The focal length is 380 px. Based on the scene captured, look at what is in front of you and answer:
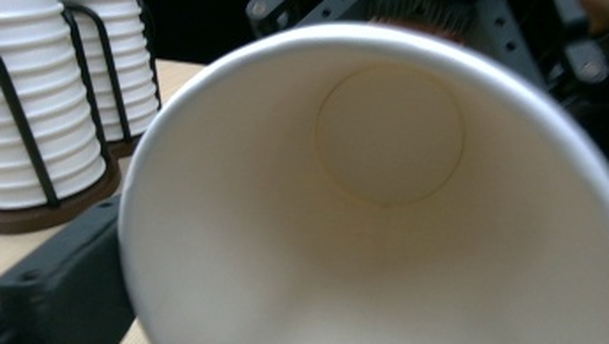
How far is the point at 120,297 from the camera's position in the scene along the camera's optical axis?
6.9cm

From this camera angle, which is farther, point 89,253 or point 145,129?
point 145,129

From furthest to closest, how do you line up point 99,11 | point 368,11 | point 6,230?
point 99,11
point 6,230
point 368,11

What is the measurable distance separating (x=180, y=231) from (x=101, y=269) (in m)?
0.016

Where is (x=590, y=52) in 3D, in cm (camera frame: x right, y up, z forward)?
(9.4, 3.9, 12.5)

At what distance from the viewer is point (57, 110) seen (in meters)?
0.246

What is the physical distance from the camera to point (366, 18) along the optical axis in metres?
0.153

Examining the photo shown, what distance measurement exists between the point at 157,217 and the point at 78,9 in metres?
0.282

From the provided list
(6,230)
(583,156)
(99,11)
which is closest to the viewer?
(583,156)

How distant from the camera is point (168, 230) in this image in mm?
73

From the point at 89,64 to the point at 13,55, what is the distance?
8.6 centimetres

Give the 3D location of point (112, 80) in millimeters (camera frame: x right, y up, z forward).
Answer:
(-158, 75, 314)

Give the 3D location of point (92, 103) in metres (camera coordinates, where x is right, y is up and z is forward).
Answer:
(-0.161, 0.052, 0.289)

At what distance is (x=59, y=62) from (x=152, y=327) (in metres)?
0.238

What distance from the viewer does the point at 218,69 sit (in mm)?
55

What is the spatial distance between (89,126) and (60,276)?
0.846ft

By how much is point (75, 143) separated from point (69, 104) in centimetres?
2.7

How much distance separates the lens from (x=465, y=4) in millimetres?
143

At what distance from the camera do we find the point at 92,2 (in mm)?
289

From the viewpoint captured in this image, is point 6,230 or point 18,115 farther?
point 6,230

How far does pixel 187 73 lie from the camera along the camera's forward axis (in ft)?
1.805

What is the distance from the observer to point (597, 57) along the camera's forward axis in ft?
0.406

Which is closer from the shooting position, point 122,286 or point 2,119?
point 122,286
